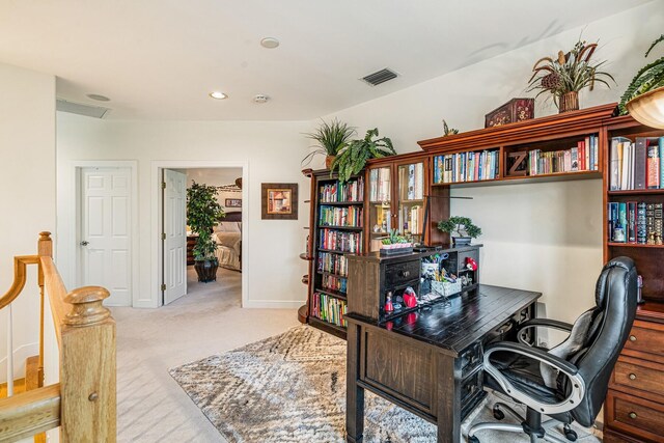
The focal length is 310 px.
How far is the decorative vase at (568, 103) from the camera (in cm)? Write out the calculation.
Endpoints: (569, 91), (569, 111)
True size ≈ 12.6 cm
Apparent size = 111 - 91 = 20 px
Depth = focal length × true size / apparent size = 310 × 12.6 / 20 = 195.3 cm
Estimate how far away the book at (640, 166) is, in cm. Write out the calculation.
Endpoints: (641, 137), (640, 189)
True size ≈ 28.9 cm
Apparent size = √((641 - 640)² + (189 - 137)²) = 52 px
Depth = focal length × true size / apparent size = 310 × 28.9 / 52 = 172.3 cm
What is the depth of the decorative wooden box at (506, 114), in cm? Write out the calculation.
Endpoints: (484, 116), (534, 106)
True size ≈ 35.9 cm
Apparent size = √((534 - 484)² + (116 - 106)²) = 51 px
Depth = focal length × true size / apparent size = 310 × 35.9 / 51 = 218.2 cm
